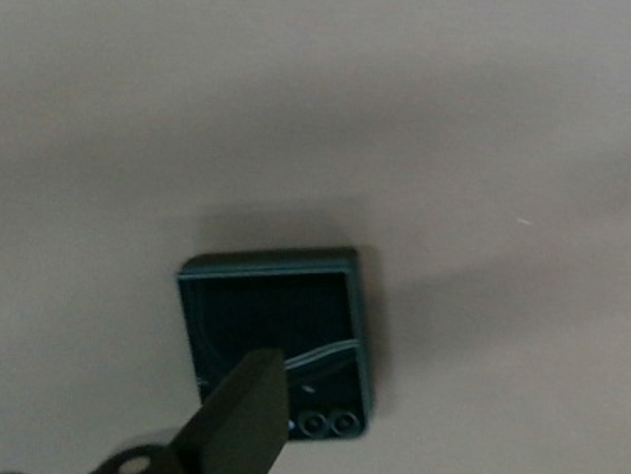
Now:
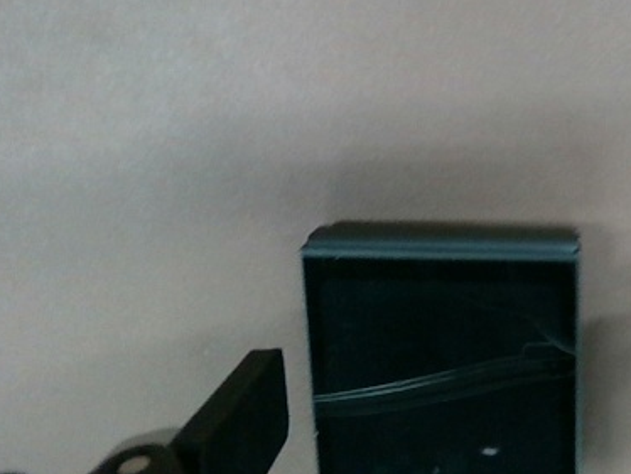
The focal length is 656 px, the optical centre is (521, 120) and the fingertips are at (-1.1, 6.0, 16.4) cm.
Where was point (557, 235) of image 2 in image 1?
[341, 254]
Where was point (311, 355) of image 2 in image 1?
[190, 342]
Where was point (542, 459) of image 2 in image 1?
[343, 390]
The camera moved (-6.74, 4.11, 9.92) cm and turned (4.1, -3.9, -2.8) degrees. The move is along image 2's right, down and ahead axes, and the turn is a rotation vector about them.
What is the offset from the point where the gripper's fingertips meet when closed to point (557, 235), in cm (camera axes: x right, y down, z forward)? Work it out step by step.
In image 1: (341, 254)
Lens distortion: small
Corrected for the turn = (341, 254) rotated by (-4.1, 3.9, 2.8) degrees = (378, 293)
Parallax in x = 378 − 557 = -179 px
Pixels from centre = 378 − 521 = -143 px
Depth = (focal length × move right − pixels from centre × move ahead) / parallax = (656 × (-6.74) − (-143) × 9.92) / (-179) = (-4421.44 − (-1418.56)) / (-179) = -3002.88 / (-179) = 16.8 cm
Right of the camera = (x − centre x) × depth / focal length = (557 − 521) × 16.8 / 656 = 0.9 cm
Down from the camera = (y − centre y) × depth / focal length = (235 − 120) × 16.8 / 656 = 2.9 cm
From the fingertips = (right, down, depth) − fingertips = (0.9, 2.9, 16.8) − (-1.1, 6.0, 16.4) = (2.0, -3.1, 0.4) cm
Between the fingers? no
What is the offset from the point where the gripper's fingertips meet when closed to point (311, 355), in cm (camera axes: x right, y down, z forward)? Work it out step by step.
In image 1: (190, 342)
Lens distortion: small
Corrected for the turn = (190, 342) rotated by (-4.1, 3.9, 2.8) degrees = (225, 372)
Parallax in x = 225 − 311 = -86 px
Pixels from centre = 225 − 521 = -296 px
Depth = (focal length × move right − pixels from centre × move ahead) / parallax = (656 × (-6.74) − (-296) × 9.92) / (-86) = (-4421.44 − (-2936.32)) / (-86) = -1485.12 / (-86) = 17.3 cm
Right of the camera = (x − centre x) × depth / focal length = (311 − 521) × 17.3 / 656 = -5.5 cm
Down from the camera = (y − centre y) × depth / focal length = (355 − 120) × 17.3 / 656 = 6.2 cm
From the fingertips = (right, down, depth) − fingertips = (-5.5, 6.2, 17.3) − (-1.1, 6.0, 16.4) = (-4.4, 0.2, 0.9) cm
Between the fingers? maybe
